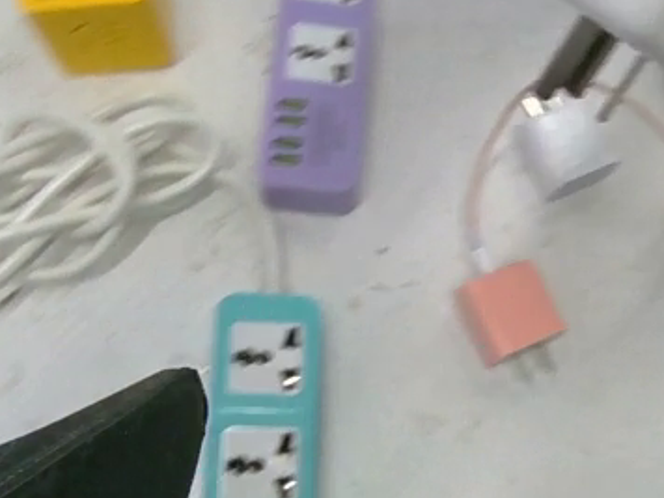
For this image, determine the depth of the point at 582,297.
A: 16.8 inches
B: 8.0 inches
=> A
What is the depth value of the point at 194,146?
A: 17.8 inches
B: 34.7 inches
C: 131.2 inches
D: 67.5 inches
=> A
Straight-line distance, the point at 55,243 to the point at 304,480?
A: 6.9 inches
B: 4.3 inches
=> A
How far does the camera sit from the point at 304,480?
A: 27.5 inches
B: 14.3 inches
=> B
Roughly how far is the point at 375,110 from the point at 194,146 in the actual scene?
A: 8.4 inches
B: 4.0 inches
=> B
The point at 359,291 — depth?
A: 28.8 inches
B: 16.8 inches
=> B
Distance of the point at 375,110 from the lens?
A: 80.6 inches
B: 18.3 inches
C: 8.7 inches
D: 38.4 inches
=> B
